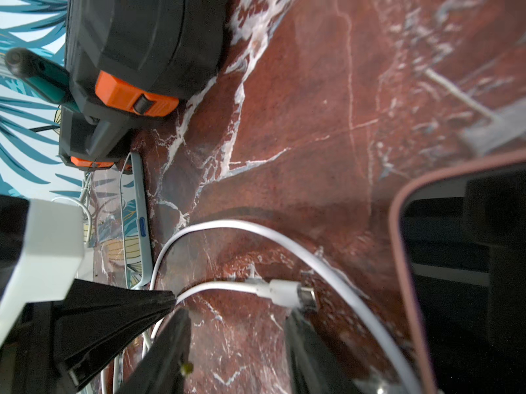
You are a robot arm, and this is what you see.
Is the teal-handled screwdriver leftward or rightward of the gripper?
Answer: left
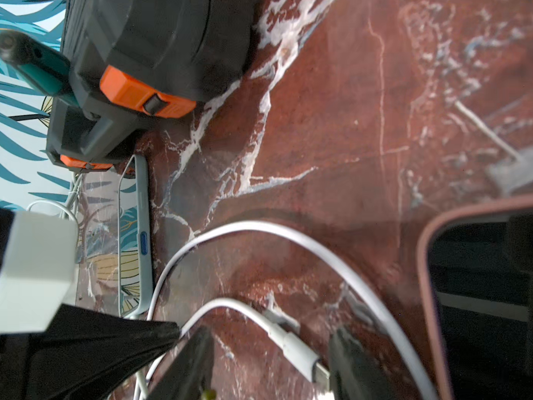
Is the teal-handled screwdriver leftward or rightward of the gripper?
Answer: left
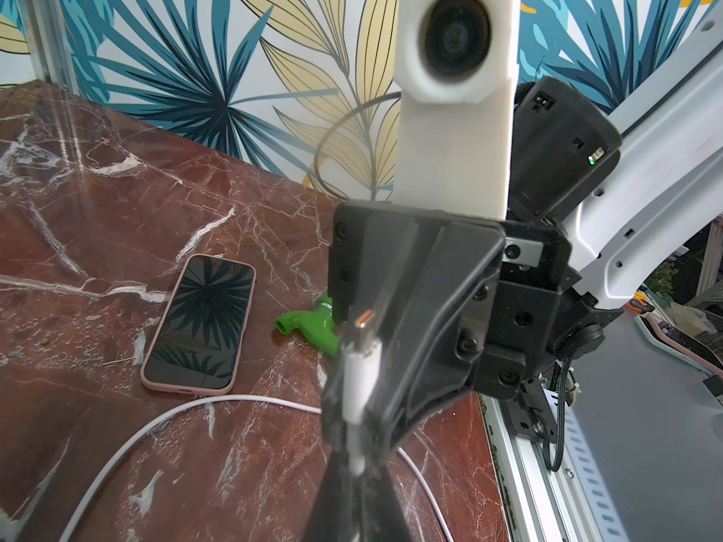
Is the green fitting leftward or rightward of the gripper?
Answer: left
